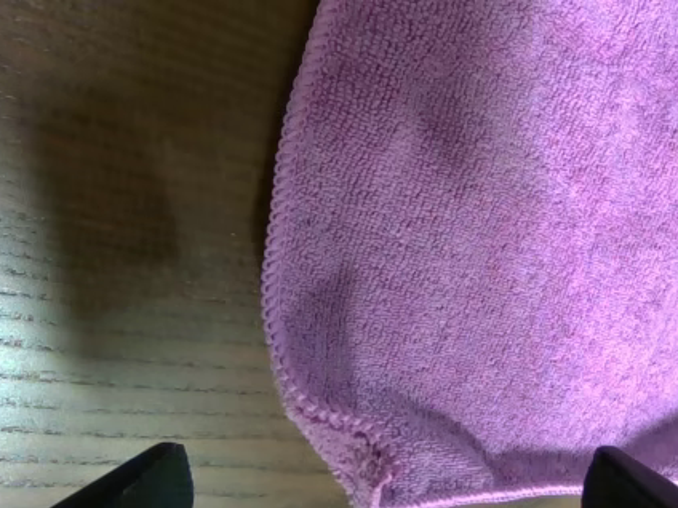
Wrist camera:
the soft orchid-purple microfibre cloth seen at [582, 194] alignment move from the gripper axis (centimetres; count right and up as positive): (+7, +2)
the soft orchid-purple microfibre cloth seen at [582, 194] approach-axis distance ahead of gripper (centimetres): 11
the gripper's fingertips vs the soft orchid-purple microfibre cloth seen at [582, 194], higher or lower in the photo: lower
